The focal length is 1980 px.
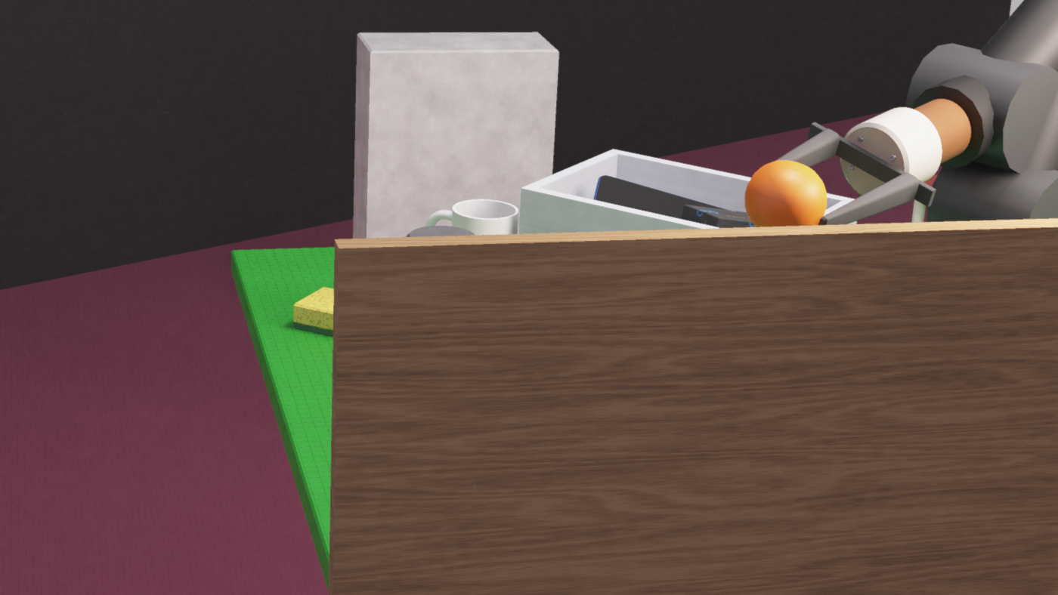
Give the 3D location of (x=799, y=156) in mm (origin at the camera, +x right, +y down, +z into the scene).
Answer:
(226, -118, 1655)

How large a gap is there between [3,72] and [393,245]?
344.7cm

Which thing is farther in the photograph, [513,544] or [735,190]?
[735,190]

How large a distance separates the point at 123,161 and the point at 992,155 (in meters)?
3.419

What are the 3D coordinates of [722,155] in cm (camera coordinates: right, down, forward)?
(60.8, -44.6, 621.5)

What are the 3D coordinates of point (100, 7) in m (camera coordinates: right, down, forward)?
(-1.019, -0.691, 4.714)

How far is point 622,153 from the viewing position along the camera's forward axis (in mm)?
2240

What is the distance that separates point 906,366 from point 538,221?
664mm

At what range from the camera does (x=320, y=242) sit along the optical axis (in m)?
5.215

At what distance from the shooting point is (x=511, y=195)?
391.8 cm

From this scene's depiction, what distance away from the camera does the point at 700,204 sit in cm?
214.7

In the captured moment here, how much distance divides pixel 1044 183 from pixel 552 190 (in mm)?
564

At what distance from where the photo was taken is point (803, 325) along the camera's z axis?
147.0cm

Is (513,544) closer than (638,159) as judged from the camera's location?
Yes

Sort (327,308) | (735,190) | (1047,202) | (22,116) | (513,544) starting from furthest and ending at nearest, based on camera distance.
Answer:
(22,116) > (735,190) > (327,308) > (1047,202) > (513,544)

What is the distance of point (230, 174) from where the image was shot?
510.4 centimetres

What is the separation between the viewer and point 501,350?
1419 millimetres

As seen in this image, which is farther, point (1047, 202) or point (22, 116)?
point (22, 116)

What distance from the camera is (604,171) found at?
2.219m

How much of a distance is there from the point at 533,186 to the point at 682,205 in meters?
0.165

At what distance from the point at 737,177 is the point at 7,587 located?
69.67 inches

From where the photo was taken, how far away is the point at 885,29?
22.025 feet

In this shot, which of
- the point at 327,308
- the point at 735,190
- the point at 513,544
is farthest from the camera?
the point at 735,190
